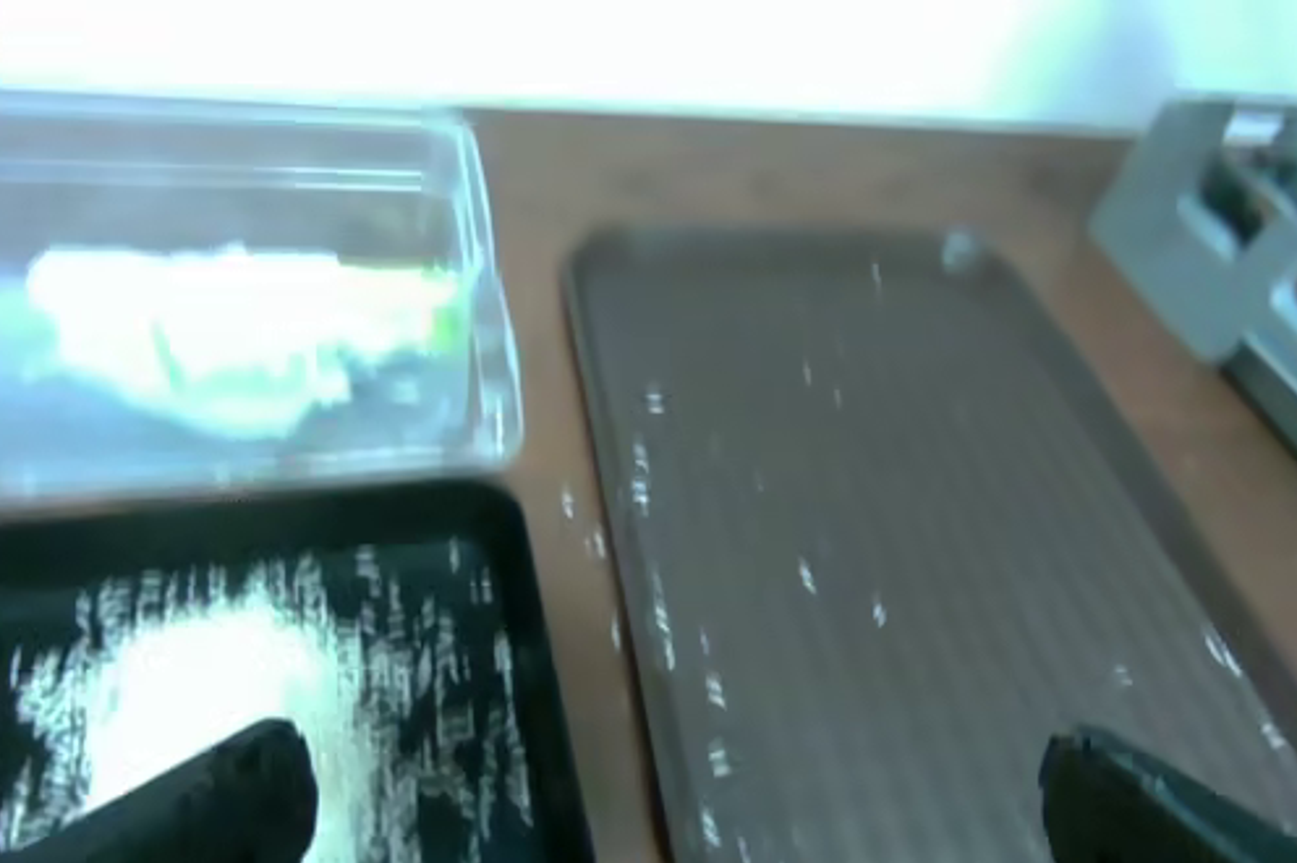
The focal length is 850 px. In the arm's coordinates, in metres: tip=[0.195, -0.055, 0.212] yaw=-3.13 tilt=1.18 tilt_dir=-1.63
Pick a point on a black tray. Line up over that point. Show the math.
Black tray: at (466, 560)
Where the gripper would land: below the picture
Error right in the picture: about -0.052 m
Error up in the picture: about 0.170 m
Picture right, in the arm's axes = (cos(yaw), sin(yaw)) = (cos(-3.13), sin(-3.13)) = (-1.000, -0.012)
Picture up, in the arm's axes = (-sin(yaw), cos(yaw)) = (0.012, -1.000)
Move = error right * picture right + error up * picture up = -0.052 * (-1.000, -0.012) + 0.170 * (0.012, -1.000) = (0.054, -0.169) m
Target = tip + move = (0.195, -0.055) + (0.054, -0.169) = (0.249, -0.224) m
Length of the move = sqrt(0.054^2 + (-0.169)^2) = 0.177 m
Lined up before moving (within 0.02 m)? 0.177 >= 0.02, so no
